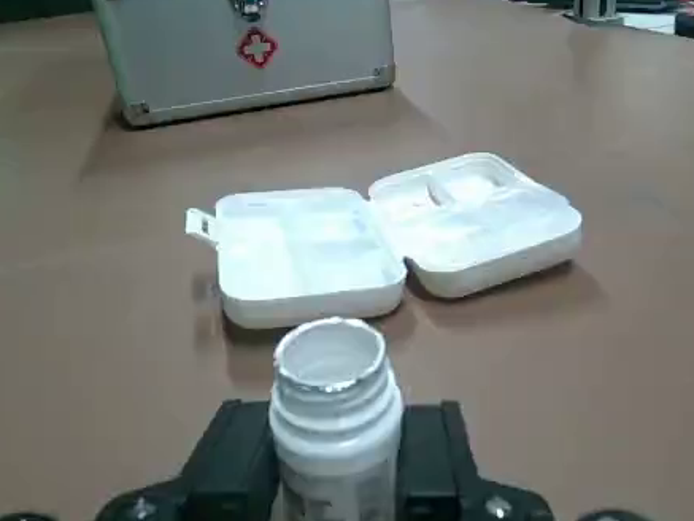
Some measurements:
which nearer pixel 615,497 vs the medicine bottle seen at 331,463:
the medicine bottle seen at 331,463
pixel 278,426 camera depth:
5.4 inches
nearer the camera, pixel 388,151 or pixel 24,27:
pixel 388,151
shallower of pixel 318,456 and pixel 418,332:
pixel 318,456
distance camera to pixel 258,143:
18.8 inches
